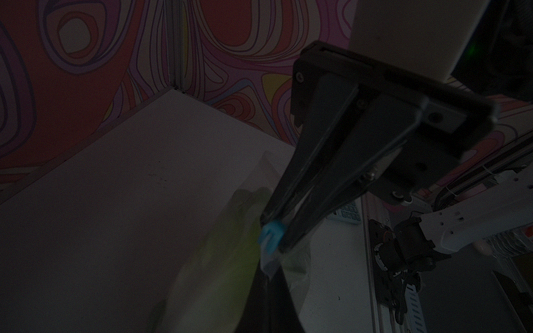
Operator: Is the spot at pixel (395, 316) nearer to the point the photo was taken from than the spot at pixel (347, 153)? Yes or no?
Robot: no
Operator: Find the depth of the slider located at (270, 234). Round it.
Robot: 8 centimetres
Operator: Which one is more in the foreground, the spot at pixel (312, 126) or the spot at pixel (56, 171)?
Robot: the spot at pixel (312, 126)
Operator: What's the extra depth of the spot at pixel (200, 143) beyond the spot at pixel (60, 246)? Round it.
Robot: 23 centimetres
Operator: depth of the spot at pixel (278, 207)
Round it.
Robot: 8 centimetres
